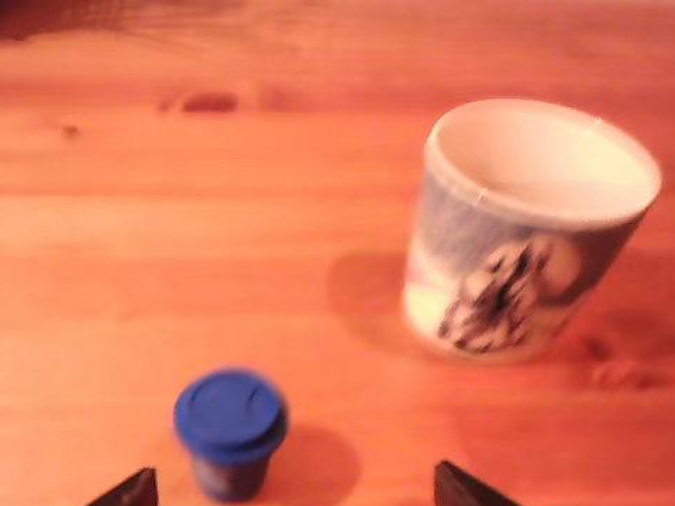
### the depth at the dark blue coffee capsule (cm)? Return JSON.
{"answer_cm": 17.6}

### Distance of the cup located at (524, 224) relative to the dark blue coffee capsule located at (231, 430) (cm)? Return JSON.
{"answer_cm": 12.4}

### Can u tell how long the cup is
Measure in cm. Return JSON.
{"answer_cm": 10.6}

